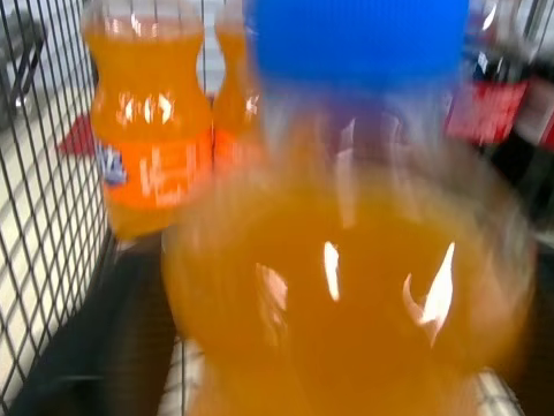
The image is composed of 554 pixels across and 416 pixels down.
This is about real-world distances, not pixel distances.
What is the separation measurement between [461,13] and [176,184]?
0.676 ft

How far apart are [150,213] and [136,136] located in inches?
1.83

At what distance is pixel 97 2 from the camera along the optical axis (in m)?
0.224

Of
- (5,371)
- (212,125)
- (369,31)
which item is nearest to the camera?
(369,31)

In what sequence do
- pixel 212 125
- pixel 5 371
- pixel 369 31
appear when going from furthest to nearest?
pixel 212 125, pixel 5 371, pixel 369 31

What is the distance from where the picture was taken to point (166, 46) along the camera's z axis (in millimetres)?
223

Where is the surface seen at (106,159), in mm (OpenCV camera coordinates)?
(-91, -26, 246)

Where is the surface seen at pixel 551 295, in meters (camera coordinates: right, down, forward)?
(0.042, 0.013, 0.068)

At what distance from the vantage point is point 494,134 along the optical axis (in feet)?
0.855

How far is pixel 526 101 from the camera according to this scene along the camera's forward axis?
0.860ft

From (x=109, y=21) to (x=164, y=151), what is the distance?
6.7 cm

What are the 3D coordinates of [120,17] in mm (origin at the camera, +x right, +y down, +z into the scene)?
(-75, -92, 218)

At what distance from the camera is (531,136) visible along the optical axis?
0.268m

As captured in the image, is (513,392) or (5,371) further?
(5,371)

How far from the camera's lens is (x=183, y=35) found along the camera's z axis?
229 mm

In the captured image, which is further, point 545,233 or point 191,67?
point 545,233

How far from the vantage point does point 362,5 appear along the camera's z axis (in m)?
0.061

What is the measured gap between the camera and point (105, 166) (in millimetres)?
250

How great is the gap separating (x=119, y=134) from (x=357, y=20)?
197 mm

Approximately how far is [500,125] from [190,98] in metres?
0.175

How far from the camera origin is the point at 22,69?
1.521 ft

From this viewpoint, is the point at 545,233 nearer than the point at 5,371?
No

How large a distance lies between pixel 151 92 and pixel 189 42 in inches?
1.29
